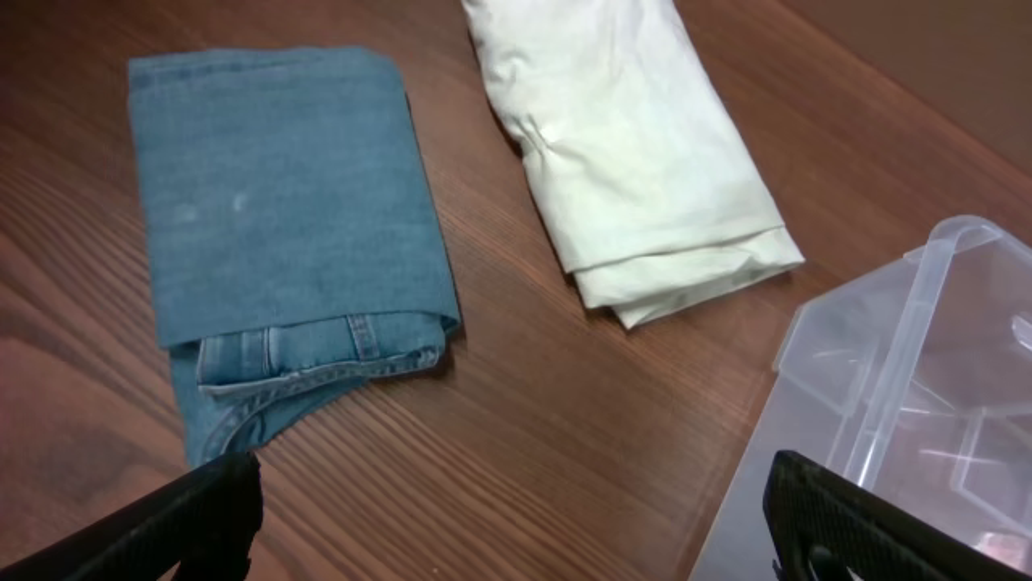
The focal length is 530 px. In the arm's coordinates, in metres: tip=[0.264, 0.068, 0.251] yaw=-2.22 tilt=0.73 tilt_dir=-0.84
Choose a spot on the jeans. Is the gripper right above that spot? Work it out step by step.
Jeans: pixel (307, 307)
Where the gripper would land: (445, 443)
Offset right in the picture ~ -0.086 m
Offset up in the picture ~ 0.078 m
Picture right, in the arm's axes = (cos(yaw), sin(yaw)) = (cos(-2.22), sin(-2.22)) = (-0.605, -0.797)
Picture up, in the arm's axes = (-sin(yaw), cos(yaw)) = (0.797, -0.605)
Move = offset right * picture right + offset up * picture up = -0.086 * (-0.605, -0.797) + 0.078 * (0.797, -0.605) = (0.114, 0.021) m
New position = tip + move = (0.264, 0.068) + (0.114, 0.021) = (0.378, 0.089) m
Distance to move = sqrt(0.114**2 + 0.021**2) = 0.116 m
Lined up (within 0.02 m)? 0.116 >= 0.02, so no
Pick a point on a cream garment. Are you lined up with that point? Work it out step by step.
Cream garment: pixel (657, 208)
Where the gripper would land: (445, 443)
Offset right in the picture ~ 0.139 m
Offset up in the picture ~ 0.162 m
Picture right, in the arm's axes = (cos(yaw), sin(yaw)) = (cos(-2.22), sin(-2.22)) = (-0.605, -0.797)
Picture up, in the arm's axes = (-sin(yaw), cos(yaw)) = (0.797, -0.605)
Move = offset right * picture right + offset up * picture up = 0.139 * (-0.605, -0.797) + 0.162 * (0.797, -0.605) = (0.045, -0.209) m
New position = tip + move = (0.264, 0.068) + (0.045, -0.209) = (0.309, -0.141) m
Distance to move = sqrt(0.045**2 + (-0.209)**2) = 0.214 m
Lined up (within 0.02 m)? 0.214 >= 0.02, so no
